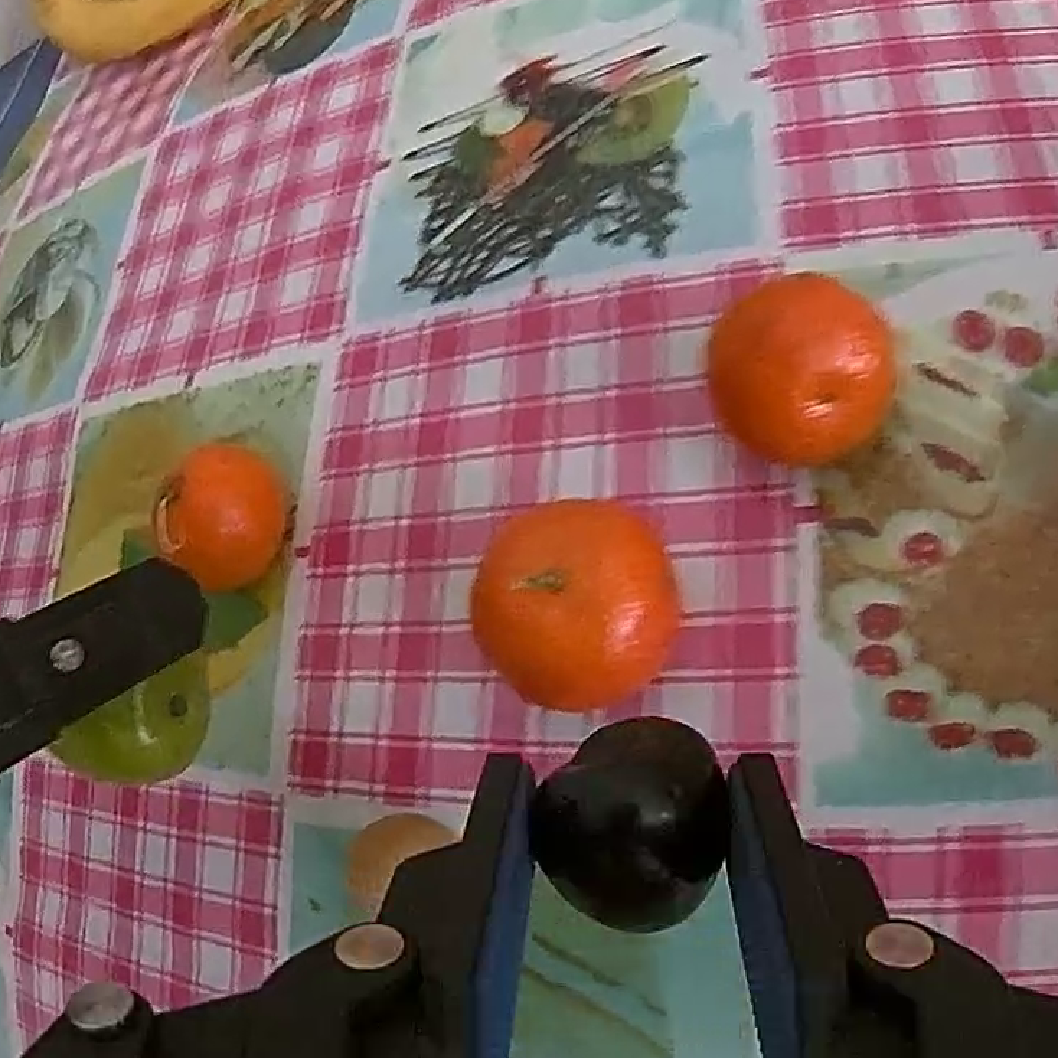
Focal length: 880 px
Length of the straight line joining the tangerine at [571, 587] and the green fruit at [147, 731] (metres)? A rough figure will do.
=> Approx. 0.08 m.
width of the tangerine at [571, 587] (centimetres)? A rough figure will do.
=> Approx. 4 cm.
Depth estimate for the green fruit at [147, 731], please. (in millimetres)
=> Approx. 139 mm.
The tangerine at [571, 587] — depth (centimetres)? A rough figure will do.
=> Approx. 15 cm.
